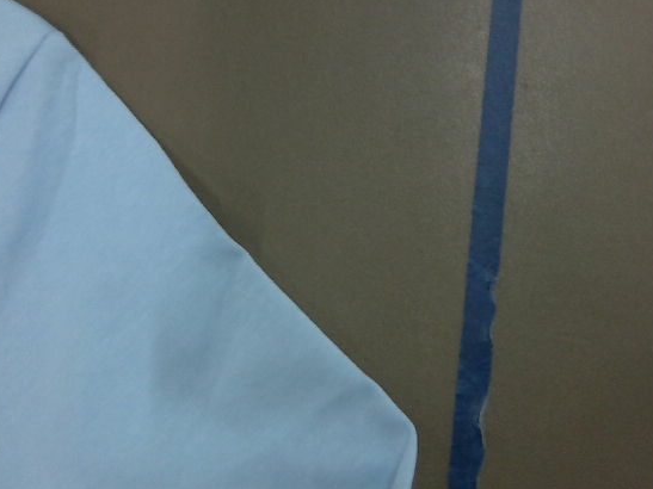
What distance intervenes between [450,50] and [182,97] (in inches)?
3.78

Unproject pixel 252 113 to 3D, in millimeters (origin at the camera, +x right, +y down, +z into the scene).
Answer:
(-26, -46, 194)

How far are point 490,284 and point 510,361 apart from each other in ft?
0.081

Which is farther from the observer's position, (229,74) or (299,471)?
(229,74)

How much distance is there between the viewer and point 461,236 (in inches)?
7.00

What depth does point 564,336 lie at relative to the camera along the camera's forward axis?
16.8 centimetres

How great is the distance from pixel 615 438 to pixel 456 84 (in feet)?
0.404

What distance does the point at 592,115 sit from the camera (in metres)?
0.180

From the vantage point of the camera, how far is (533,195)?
177 millimetres

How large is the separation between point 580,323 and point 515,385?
2.8 centimetres

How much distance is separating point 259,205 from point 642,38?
0.142 metres

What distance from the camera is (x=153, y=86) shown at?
0.200m

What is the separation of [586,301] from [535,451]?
49mm

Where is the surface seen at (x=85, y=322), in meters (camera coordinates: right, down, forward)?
(-0.080, 0.026, 0.187)

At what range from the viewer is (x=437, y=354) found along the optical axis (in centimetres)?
17.2

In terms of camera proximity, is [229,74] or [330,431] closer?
[330,431]

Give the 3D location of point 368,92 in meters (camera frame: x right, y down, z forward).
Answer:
(0.015, -0.053, 0.191)

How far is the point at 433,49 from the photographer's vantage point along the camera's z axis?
0.191 metres

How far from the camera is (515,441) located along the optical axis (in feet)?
0.539

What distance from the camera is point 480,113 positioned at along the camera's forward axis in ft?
0.606
